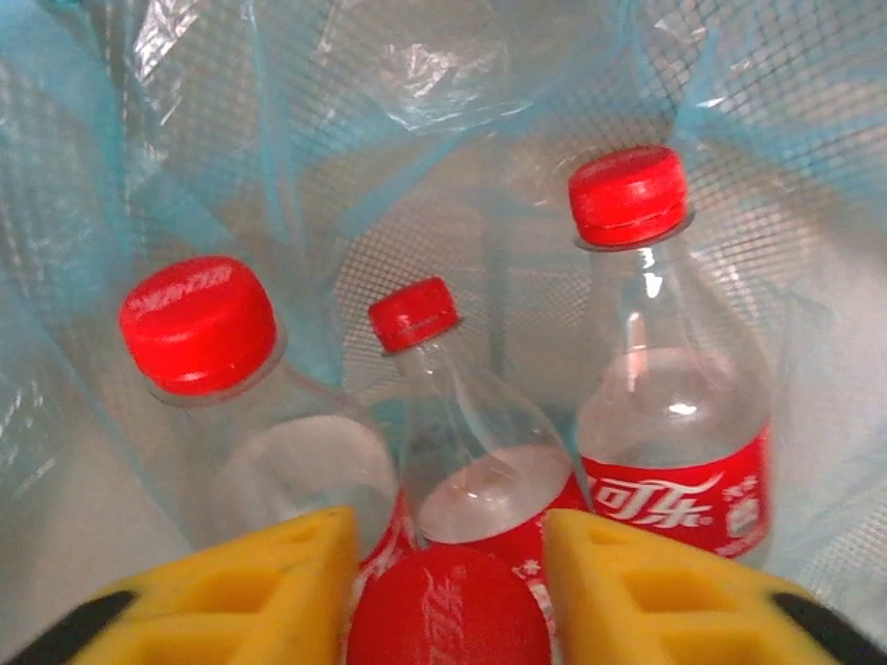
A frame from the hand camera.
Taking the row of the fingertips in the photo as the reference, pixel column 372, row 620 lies below it.
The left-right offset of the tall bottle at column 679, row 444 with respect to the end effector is 7 cm to the right.
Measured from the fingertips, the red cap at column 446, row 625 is 2 cm away.
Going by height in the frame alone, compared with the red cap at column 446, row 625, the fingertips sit higher.
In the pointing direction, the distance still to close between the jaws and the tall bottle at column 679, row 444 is 6 cm.
